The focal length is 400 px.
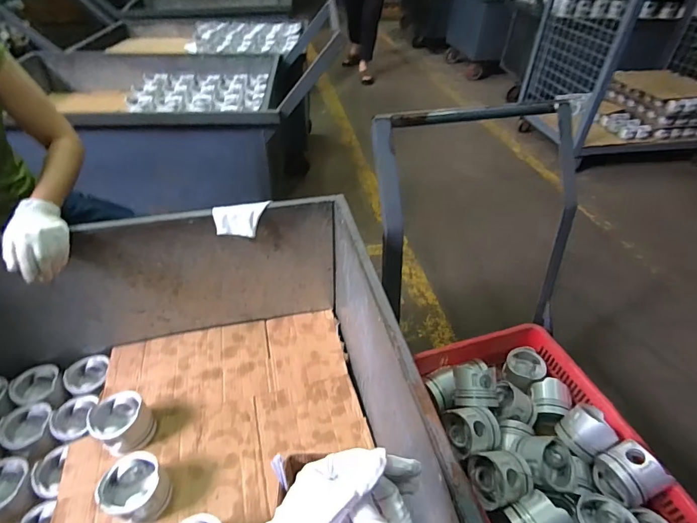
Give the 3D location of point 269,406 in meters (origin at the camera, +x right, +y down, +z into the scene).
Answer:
(-0.184, 0.339, 0.943)

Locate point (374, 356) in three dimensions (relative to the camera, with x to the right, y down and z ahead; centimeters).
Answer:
(5.1, 18.6, 78.4)

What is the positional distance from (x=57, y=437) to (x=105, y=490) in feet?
0.906

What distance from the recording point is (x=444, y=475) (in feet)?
1.590

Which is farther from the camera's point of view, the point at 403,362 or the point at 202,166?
the point at 202,166

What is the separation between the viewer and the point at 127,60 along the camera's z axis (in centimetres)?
198.1

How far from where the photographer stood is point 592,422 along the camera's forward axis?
914mm

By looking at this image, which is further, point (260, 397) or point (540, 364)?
point (540, 364)

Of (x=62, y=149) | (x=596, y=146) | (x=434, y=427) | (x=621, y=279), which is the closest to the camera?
(x=434, y=427)

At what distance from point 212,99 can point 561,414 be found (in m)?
1.645

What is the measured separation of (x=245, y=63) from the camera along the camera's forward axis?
194.8 cm

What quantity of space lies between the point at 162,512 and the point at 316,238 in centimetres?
64.3

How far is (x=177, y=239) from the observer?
88.8 centimetres

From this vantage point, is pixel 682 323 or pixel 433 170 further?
pixel 433 170

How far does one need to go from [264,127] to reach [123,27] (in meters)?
1.617

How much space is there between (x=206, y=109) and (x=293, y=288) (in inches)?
36.52

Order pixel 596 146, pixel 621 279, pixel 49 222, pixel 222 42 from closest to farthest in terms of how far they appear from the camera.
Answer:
pixel 49 222, pixel 621 279, pixel 222 42, pixel 596 146

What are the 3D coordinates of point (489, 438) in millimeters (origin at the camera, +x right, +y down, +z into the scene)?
(311, 390, 887)

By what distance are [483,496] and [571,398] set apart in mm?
385

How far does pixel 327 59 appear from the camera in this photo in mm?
1252

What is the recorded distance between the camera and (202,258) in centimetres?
94.5

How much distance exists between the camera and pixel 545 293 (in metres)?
1.170

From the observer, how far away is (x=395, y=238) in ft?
3.027
